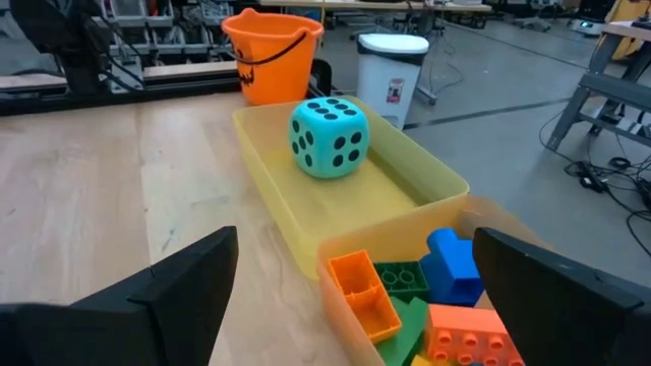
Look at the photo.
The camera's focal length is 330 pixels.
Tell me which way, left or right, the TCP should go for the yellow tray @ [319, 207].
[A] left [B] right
A
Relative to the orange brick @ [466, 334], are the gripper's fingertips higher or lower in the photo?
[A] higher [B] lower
A
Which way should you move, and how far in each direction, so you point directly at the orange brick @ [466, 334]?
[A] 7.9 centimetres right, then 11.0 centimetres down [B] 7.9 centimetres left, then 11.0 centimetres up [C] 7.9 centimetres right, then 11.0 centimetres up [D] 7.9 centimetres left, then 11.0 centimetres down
A
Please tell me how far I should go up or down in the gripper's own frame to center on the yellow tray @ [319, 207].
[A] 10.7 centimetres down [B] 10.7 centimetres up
A
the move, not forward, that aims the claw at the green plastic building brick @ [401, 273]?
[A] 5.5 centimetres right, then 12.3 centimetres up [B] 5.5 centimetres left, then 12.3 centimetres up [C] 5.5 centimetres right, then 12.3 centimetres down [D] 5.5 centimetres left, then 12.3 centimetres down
C
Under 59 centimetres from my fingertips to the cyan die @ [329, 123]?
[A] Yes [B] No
A
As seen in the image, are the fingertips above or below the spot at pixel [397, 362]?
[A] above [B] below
A
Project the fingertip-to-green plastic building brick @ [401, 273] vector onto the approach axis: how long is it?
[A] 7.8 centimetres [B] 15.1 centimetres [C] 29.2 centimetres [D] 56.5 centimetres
B
